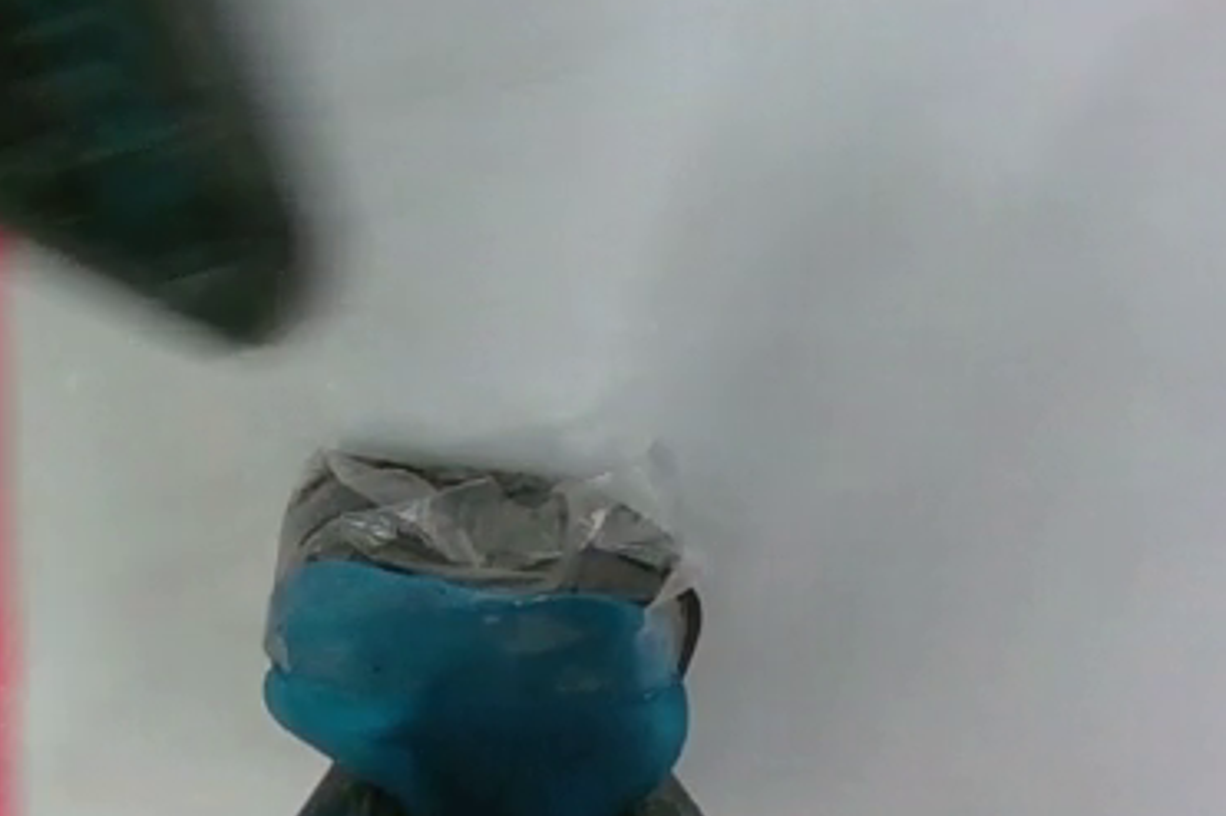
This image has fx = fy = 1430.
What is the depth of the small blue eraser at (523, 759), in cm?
12.0
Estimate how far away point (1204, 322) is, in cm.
11.2
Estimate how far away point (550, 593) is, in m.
0.111
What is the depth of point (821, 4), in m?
0.096
